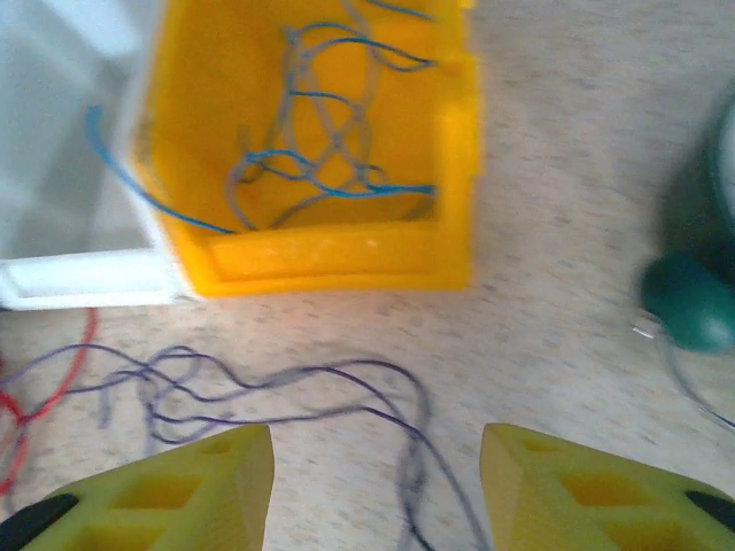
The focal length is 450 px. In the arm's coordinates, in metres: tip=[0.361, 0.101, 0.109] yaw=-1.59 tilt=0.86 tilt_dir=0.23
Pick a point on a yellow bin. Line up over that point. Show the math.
Yellow bin: pixel (345, 258)
Where the gripper would land: (442, 448)
Offset right in the image ≈ -0.026 m
Offset up in the image ≈ 0.069 m
Image right, in the arm's axes = (cos(yaw), sin(yaw)) = (cos(-1.59), sin(-1.59)) = (-0.019, -1.000)
Image up, in the arm's axes = (-sin(yaw), cos(yaw)) = (1.000, -0.019)
Move = offset right × image right + offset up × image up = -0.026 × (-0.019, -1.000) + 0.069 × (1.000, -0.019) = (0.069, 0.025) m
Target = tip + move = (0.361, 0.101) + (0.069, 0.025) = (0.430, 0.126) m
Length of the move = √(0.069² + 0.025²) = 0.073 m
Lined up before moving (within 0.02 m)? 0.073 ≥ 0.02, so no
